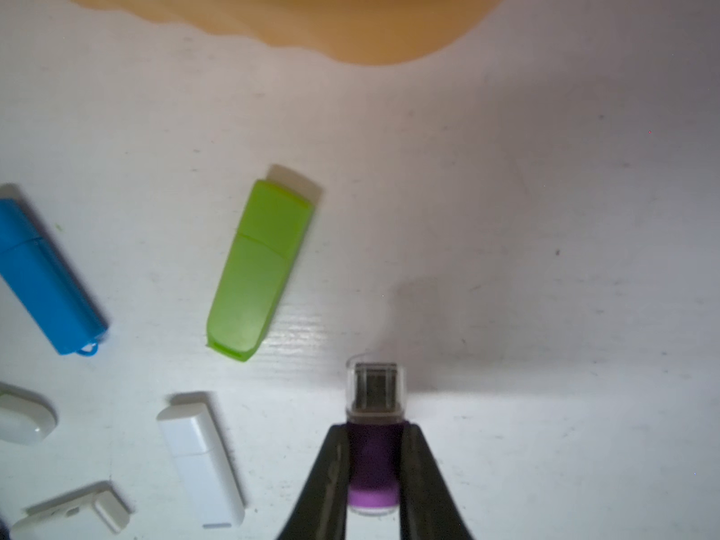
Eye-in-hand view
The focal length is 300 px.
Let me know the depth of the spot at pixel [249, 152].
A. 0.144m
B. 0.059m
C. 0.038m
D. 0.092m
D.
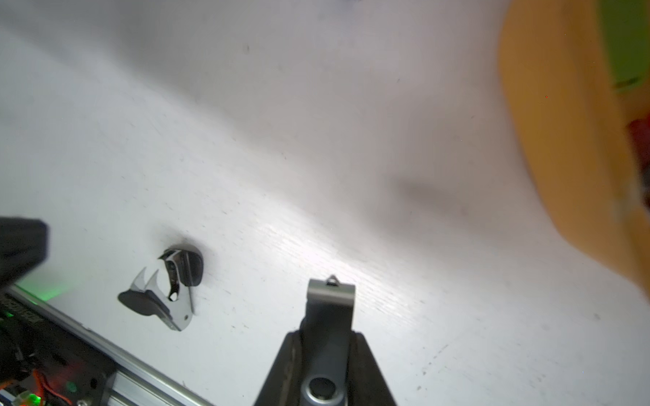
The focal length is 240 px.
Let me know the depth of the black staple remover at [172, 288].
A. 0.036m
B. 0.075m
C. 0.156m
C.
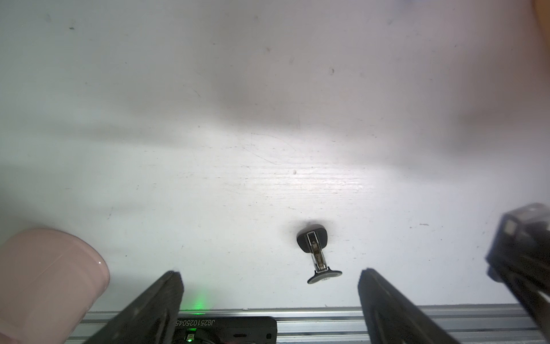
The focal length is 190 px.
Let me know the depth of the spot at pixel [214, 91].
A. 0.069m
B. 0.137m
B.
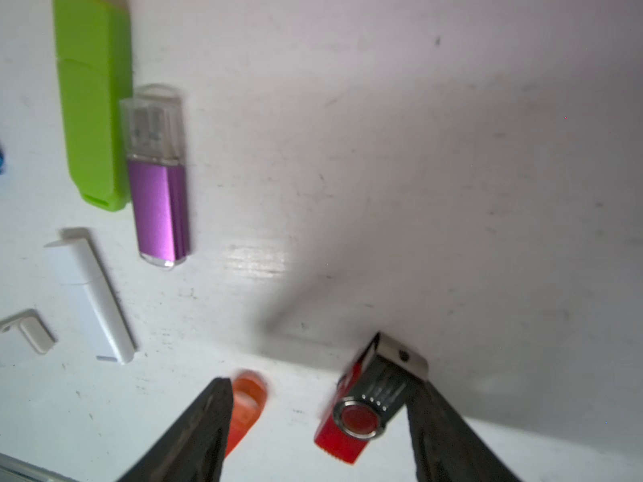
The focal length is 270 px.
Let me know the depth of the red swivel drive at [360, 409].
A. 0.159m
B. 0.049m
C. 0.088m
C.
